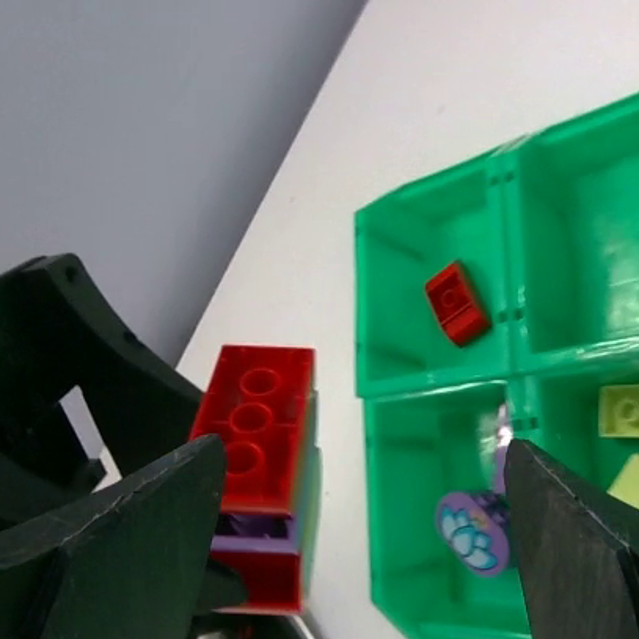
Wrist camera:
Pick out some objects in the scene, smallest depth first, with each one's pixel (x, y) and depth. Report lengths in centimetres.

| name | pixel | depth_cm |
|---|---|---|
| purple toy | [250, 533] | 18.5 |
| purple toy | [474, 526] | 41.4 |

